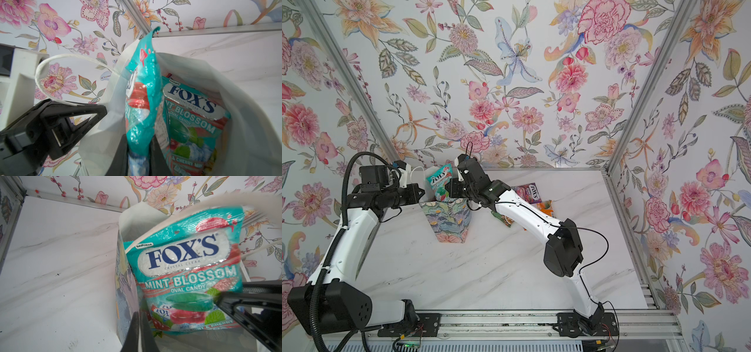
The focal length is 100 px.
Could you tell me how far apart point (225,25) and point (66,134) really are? Approximately 556 millimeters.
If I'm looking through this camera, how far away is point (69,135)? 149 millimeters or so.
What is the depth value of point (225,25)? 365 millimeters.
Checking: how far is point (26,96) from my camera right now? Roughly 124 millimeters from the viewpoint.
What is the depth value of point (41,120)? It's roughly 122 millimeters from the lens.
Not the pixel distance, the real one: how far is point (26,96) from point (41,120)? I'd say 34 millimeters.
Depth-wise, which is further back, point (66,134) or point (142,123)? Probably point (66,134).
